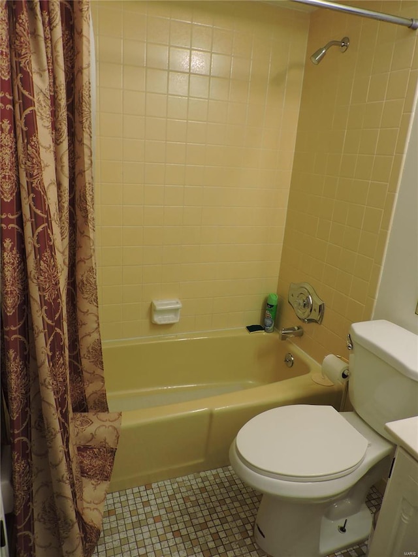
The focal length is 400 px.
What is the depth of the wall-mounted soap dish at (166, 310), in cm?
222.9
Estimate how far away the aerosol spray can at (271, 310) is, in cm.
241.6
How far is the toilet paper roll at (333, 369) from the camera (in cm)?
174.4
